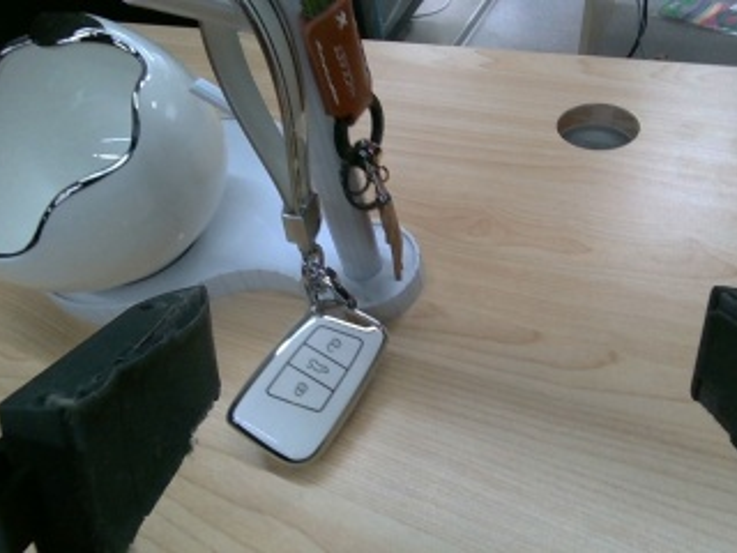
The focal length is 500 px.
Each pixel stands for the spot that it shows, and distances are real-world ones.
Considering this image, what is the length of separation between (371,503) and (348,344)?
6.2cm

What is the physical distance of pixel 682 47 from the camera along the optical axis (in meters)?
1.408

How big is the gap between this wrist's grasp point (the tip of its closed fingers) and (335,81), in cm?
8.8

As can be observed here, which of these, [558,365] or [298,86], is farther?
[558,365]

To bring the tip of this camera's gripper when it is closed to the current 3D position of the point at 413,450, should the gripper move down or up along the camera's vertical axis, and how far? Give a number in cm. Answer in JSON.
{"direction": "down", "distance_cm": 6.3}

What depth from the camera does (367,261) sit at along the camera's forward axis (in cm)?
23.7

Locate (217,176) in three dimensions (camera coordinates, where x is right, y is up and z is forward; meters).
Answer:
(-0.074, 0.050, 0.257)

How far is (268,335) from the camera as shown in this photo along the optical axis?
0.828 ft

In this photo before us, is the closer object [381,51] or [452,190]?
[452,190]

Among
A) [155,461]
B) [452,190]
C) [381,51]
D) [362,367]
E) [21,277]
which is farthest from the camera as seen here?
[381,51]

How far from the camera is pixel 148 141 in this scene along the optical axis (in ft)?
0.702

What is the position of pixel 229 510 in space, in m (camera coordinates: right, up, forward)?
(-0.054, -0.092, 0.201)

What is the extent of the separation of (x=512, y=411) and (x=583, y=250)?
0.095 metres

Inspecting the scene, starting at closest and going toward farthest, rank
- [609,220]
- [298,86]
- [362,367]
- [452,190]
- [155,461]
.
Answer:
1. [155,461]
2. [298,86]
3. [362,367]
4. [609,220]
5. [452,190]

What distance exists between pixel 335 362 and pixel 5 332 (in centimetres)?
20.3

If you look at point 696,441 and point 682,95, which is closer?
point 696,441

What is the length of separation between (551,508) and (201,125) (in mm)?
220

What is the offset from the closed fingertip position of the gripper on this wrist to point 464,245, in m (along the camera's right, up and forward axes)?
(0.032, 0.023, 0.152)

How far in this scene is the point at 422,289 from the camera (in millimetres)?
250

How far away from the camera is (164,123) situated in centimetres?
22.0

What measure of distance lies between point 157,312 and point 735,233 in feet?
0.866

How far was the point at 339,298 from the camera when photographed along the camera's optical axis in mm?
213

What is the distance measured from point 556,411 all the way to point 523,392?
0.048 feet

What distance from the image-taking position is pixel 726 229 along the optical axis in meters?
0.234

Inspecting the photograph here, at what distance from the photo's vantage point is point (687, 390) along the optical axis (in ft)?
0.624

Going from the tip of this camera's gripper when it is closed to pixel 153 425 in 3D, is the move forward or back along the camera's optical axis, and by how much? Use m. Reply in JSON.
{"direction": "back", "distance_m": 0.040}

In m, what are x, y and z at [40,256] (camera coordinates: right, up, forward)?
(-0.133, 0.008, 0.215)
